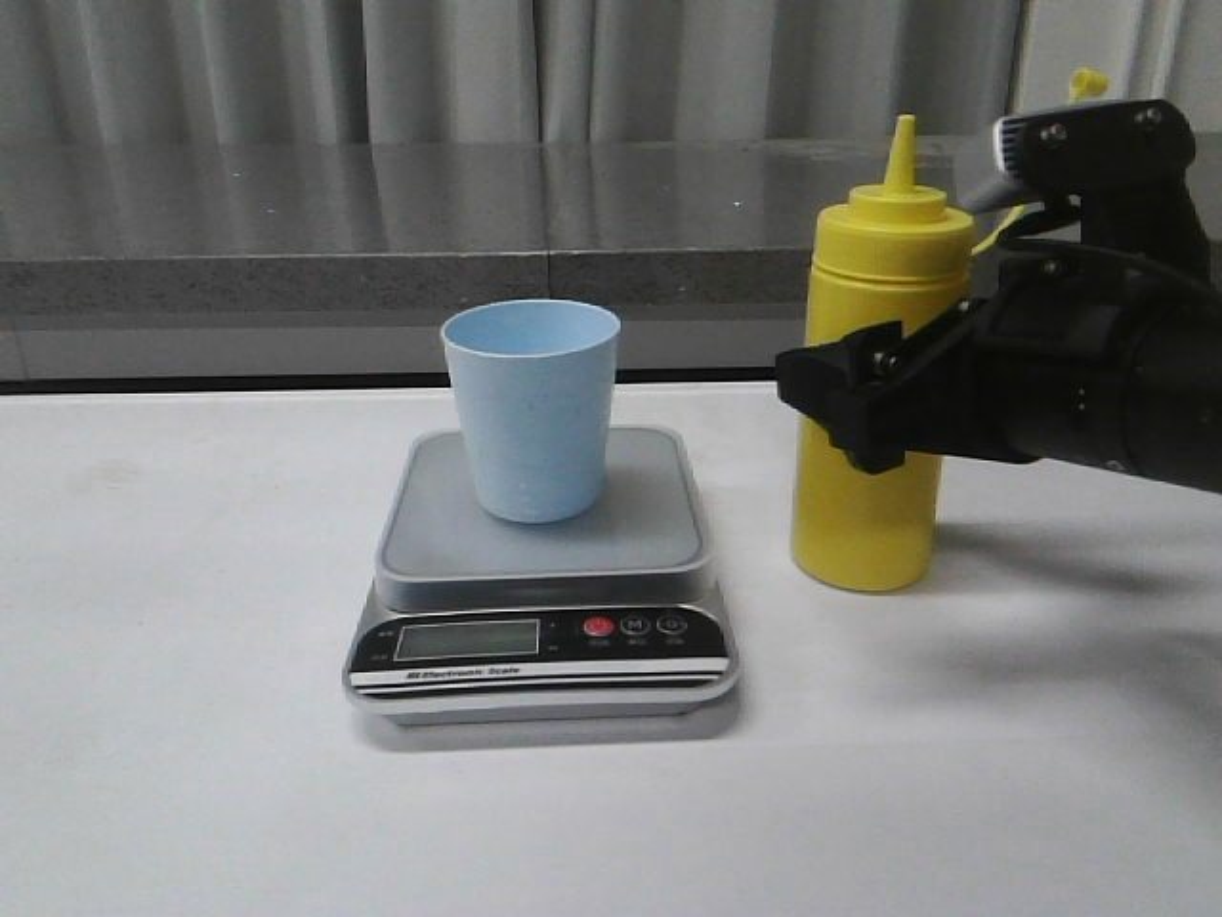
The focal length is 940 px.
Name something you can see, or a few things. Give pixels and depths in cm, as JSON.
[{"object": "silver electronic kitchen scale", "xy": [470, 612], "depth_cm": 37.6}, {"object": "grey curtain", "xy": [75, 73], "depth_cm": 126.3}]
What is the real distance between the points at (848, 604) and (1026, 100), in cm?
102.0
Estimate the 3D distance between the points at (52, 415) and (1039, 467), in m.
0.62
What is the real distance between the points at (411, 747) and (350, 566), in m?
0.13
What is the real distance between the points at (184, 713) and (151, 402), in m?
0.36
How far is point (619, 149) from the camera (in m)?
1.21
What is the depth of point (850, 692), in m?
0.36
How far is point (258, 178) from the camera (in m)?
1.24
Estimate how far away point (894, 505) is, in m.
0.41
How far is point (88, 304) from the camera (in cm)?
63.2
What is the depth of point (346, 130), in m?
1.21
